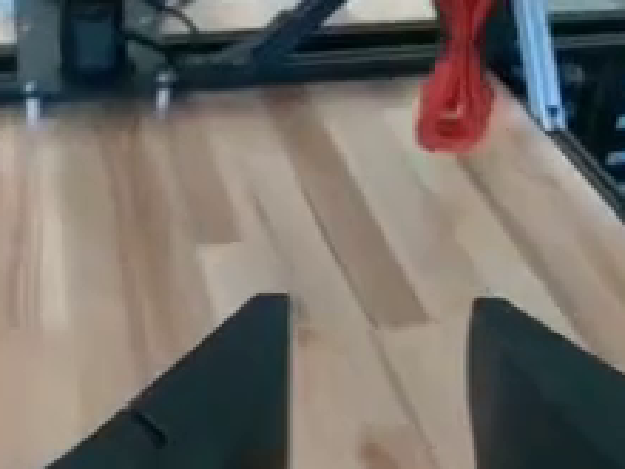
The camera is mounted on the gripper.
Taking 2 inches as the threshold, is point (592, 393) beyond it from the camera?
(1) Yes
(2) No
=> 1
What depth does the camera see point (444, 382) at?
(1) 41.4 inches
(2) 11.8 inches
(3) 6.3 inches
(4) 22.1 inches
=> 4
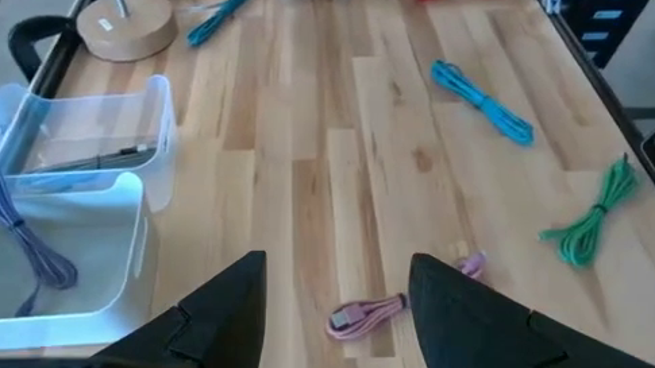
Taking 50 inches as the threshold, is point (83, 119) beyond it from the camera?
(1) No
(2) Yes
=> 1
What depth does the camera see point (228, 30) at?
(1) 27.3 inches
(2) 44.2 inches
=> 1
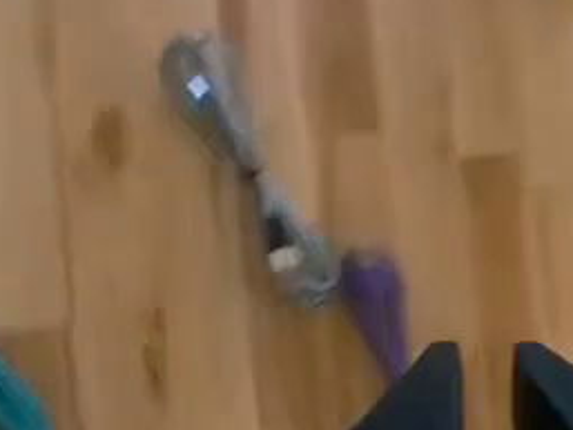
Taking 20 inches as the threshold, is point (143, 148) beyond it from the camera?
(1) No
(2) Yes
=> 1
What depth does the camera see point (228, 81) at?
(1) 114.5 inches
(2) 16.8 inches
(3) 31.8 inches
(4) 60.4 inches
=> 2
